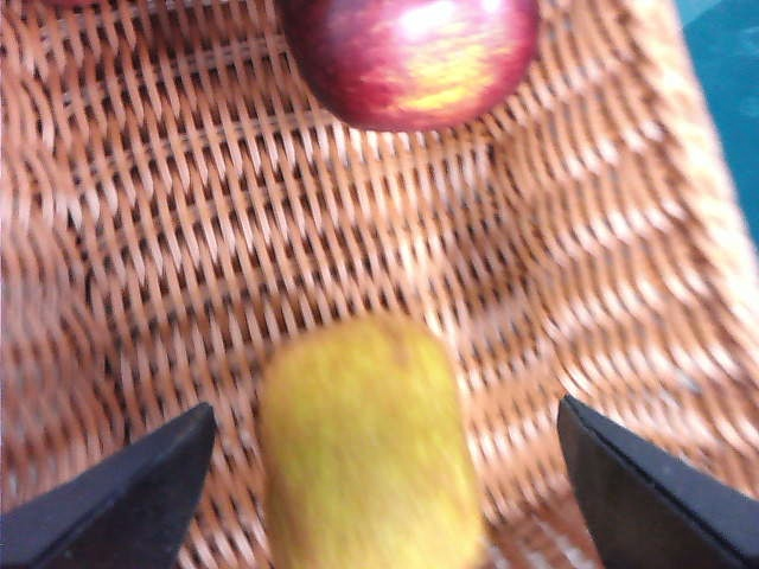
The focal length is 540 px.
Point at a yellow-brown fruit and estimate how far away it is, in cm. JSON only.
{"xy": [369, 446], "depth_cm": 11.6}
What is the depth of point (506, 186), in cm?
17.6
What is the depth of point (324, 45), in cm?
13.1
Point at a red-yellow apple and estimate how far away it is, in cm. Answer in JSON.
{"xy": [410, 53], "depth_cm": 12.5}
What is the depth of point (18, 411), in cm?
12.4
